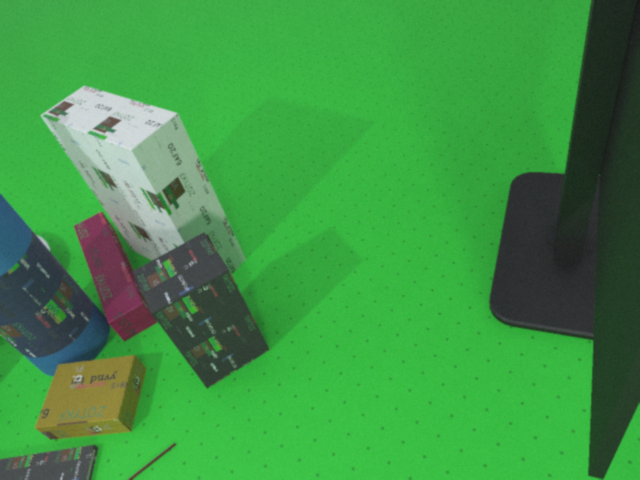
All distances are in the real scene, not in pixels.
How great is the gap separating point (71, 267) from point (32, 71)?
69.7 centimetres

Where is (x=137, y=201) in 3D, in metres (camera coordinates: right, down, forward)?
(-0.191, -0.040, 0.563)

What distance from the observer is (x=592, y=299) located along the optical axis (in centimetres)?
50.9

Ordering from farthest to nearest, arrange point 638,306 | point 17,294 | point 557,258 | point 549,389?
point 557,258 > point 17,294 > point 549,389 > point 638,306

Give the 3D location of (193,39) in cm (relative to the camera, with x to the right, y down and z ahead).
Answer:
(-26.4, -41.9, 112.6)

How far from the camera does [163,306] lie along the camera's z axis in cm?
45.0

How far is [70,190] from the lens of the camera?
2.743 ft

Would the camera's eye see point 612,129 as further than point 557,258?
No

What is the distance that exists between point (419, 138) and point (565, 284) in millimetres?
303

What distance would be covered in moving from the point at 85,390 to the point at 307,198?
344mm

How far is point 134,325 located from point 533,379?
1.360 ft

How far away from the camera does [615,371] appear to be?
0.263m

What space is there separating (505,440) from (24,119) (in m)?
1.013

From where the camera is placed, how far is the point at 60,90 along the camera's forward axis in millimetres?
1091

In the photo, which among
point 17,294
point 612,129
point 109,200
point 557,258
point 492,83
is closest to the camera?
point 612,129

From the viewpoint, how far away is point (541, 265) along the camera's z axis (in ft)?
1.796

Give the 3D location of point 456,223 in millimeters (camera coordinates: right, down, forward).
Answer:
(158, -19, 624)

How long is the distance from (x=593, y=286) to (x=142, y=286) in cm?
42.1

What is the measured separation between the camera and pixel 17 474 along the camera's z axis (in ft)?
1.673

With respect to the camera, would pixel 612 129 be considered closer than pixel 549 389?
Yes

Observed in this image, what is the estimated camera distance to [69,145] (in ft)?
1.870

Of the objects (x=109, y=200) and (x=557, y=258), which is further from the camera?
(x=109, y=200)

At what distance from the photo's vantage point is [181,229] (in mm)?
555
